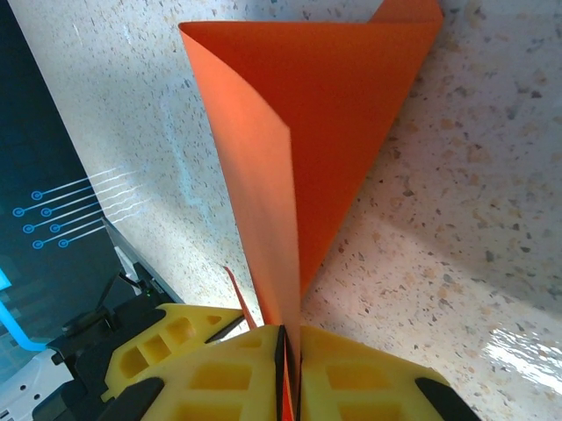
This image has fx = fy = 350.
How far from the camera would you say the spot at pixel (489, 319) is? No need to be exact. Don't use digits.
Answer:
nine centimetres
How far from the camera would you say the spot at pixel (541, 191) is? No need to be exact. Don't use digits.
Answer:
seven centimetres
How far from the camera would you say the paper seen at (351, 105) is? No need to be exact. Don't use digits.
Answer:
eight centimetres
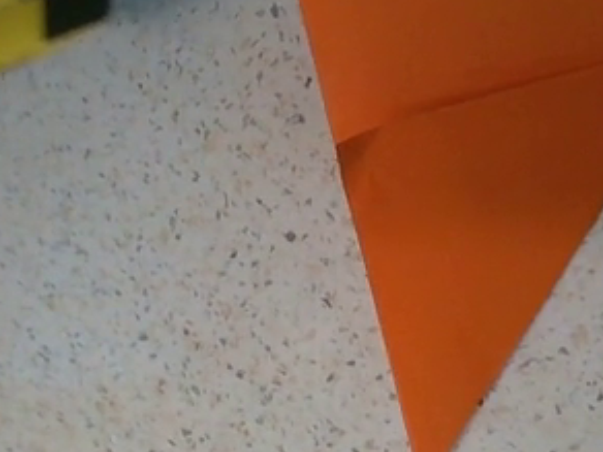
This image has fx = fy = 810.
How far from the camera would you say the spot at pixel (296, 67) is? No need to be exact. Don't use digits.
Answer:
twenty-six centimetres
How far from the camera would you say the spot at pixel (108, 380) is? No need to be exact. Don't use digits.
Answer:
twenty-nine centimetres
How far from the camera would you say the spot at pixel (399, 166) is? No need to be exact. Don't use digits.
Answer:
twenty-one centimetres
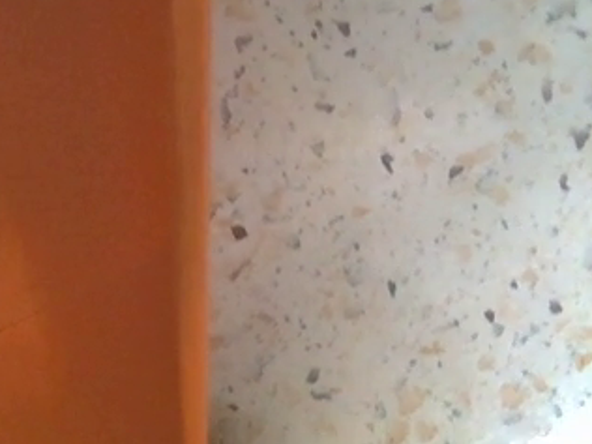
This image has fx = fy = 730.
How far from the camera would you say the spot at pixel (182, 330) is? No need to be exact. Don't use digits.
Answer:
ten centimetres
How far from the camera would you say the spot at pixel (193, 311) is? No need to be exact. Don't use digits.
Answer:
ten centimetres
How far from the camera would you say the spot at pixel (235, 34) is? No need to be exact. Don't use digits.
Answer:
ten centimetres
